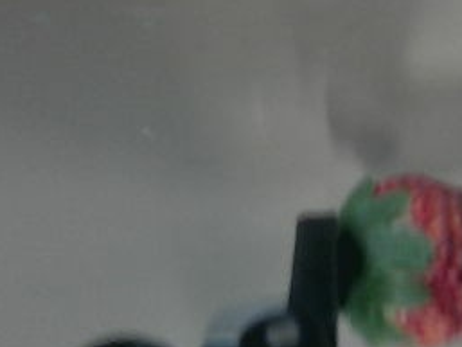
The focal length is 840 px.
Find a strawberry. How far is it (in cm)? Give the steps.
Location: (416, 225)
Edge pixels: (410, 343), (416, 175)
Size in pixels = √((416 - 410)² + (343 - 175)²) = 168 px
Real size ≈ 3.1 cm
Distance = focal length · real size / size in pixels = 840 · 3.1 / 168 = 15.5 cm
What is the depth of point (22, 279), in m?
0.180
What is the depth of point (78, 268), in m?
0.180
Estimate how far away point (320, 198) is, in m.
0.178
